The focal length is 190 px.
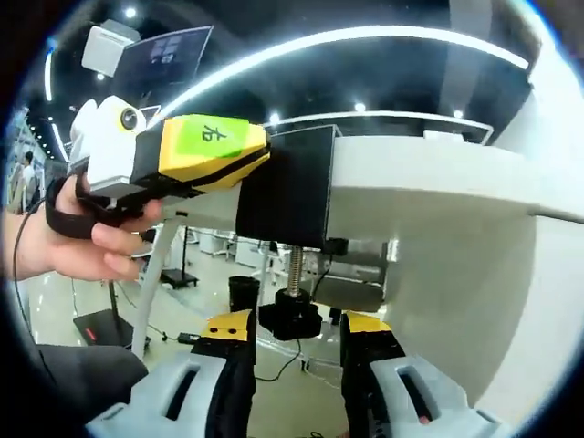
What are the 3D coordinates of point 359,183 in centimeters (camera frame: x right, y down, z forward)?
(2.4, -1.5, 7.5)

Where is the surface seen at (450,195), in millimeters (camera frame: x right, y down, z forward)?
(62, -10, 63)

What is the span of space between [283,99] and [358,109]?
1.27m

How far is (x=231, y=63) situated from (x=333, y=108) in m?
1.84

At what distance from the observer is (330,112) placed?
2983 millimetres

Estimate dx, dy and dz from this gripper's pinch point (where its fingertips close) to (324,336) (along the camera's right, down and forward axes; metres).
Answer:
(0.136, 0.676, 0.927)

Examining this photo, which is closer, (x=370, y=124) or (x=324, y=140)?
(x=324, y=140)

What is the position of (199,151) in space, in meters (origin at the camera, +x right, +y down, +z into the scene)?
(-0.042, -0.029, 0.069)

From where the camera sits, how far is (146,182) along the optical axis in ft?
0.22

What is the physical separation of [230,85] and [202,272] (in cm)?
290.2

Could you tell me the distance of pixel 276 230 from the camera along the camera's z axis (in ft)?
0.28

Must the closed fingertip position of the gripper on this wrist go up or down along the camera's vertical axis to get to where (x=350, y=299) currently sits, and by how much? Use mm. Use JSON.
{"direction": "down", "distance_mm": 334}

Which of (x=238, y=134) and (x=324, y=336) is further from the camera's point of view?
(x=324, y=336)

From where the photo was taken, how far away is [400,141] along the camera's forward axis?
69 millimetres

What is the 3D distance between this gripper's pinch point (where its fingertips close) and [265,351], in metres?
1.04

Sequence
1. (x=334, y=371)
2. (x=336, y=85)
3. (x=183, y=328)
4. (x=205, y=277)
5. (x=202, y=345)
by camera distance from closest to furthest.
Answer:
(x=202, y=345)
(x=334, y=371)
(x=183, y=328)
(x=205, y=277)
(x=336, y=85)

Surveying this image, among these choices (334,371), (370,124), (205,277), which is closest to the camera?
(334,371)

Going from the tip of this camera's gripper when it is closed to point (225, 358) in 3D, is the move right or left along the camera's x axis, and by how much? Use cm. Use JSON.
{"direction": "left", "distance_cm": 4.1}

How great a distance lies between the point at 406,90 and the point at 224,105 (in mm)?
3164

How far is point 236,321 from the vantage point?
84 mm

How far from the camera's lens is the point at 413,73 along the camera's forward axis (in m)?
1.70

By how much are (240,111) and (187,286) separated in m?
3.17

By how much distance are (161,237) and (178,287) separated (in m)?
1.31

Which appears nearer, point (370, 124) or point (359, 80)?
point (359, 80)

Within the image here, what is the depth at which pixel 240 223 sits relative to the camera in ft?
0.31

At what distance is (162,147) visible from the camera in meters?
0.06

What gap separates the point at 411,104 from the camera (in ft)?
7.56
